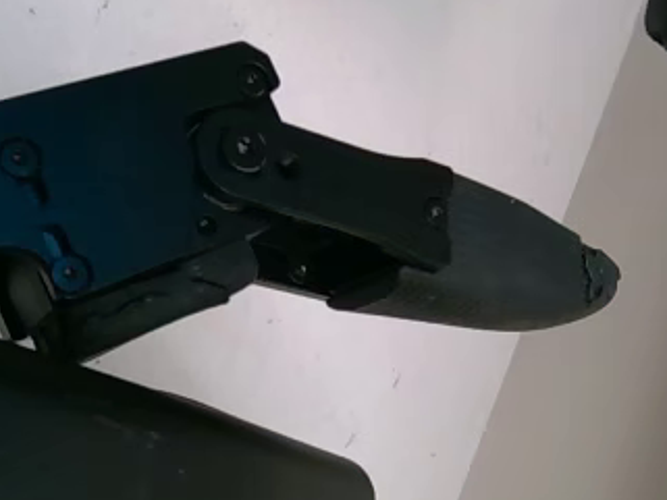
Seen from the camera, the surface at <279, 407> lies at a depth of 38.0 cm.
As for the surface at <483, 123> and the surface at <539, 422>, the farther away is the surface at <539, 422>.
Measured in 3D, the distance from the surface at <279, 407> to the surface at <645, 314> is 47.3 cm.
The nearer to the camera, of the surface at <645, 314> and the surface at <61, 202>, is the surface at <61, 202>.
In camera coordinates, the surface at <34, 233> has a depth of 7.7 cm.
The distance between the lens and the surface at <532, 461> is 69.3 cm.
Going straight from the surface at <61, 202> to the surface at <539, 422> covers 67.5 cm.
